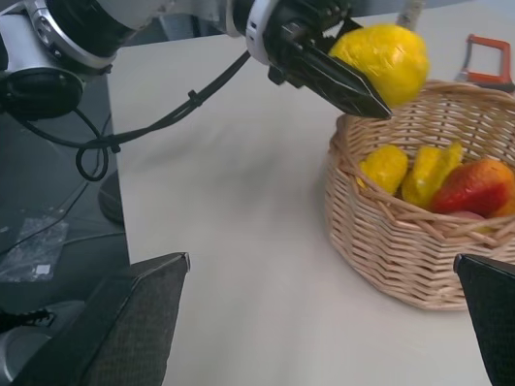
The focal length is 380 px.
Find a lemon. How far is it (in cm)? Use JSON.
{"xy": [389, 52], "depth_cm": 21.6}
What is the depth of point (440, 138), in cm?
38.5
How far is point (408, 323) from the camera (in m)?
0.282
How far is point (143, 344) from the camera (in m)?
0.073
